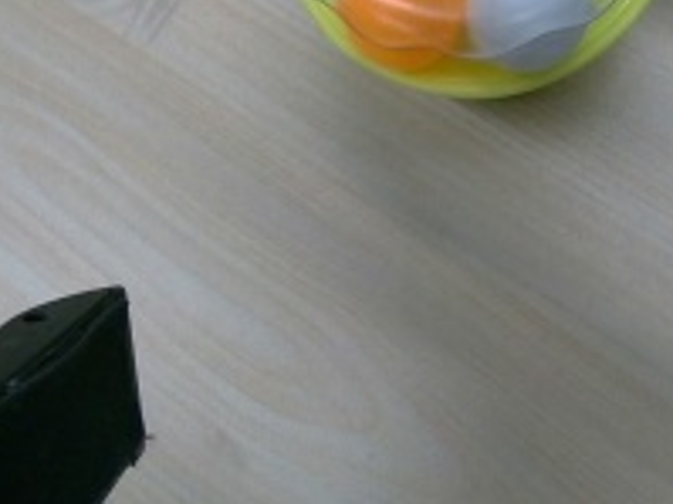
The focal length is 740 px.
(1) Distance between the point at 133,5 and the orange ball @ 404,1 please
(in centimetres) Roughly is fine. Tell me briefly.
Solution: Just about 10 centimetres.
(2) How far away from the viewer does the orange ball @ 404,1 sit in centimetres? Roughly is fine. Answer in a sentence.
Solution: The orange ball @ 404,1 sits about 14 centimetres away.
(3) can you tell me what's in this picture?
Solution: a yellow-green bowl holding an orange and a whitish ball-like object sits at the top of a light wooden surface, with a black gripper part at the lower left.
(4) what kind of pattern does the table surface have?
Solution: a light wood grain
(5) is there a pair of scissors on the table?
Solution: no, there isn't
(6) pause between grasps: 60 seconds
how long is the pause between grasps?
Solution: the pause between grasps is 60 seconds.
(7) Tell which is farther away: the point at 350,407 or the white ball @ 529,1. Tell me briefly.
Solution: Farther: the point at 350,407
